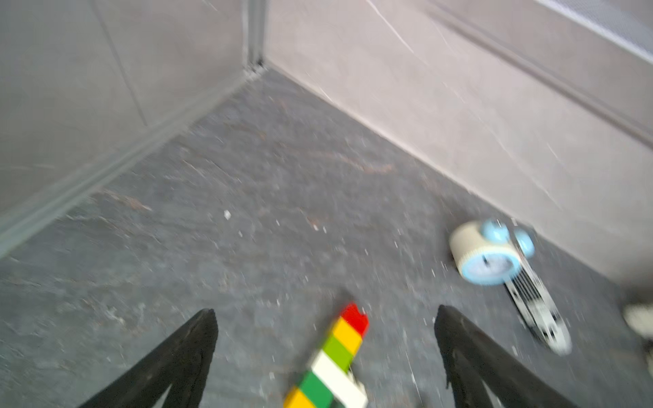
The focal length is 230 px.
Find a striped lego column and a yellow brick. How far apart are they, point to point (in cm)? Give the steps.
Striped lego column: pixel (327, 381), depth: about 23.5 cm
Yellow brick: pixel (348, 336), depth: about 26.2 cm
Offset across the image: about 3.7 cm
Depth offset = 26.2 - 23.5 = 2.7 cm
Total distance = sqrt(offset across the image^2 + depth offset^2) = sqrt(3.7^2 + 2.7^2) = 4.6 cm
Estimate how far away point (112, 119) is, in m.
0.351
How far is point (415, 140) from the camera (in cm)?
51.0
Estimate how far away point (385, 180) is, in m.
0.449
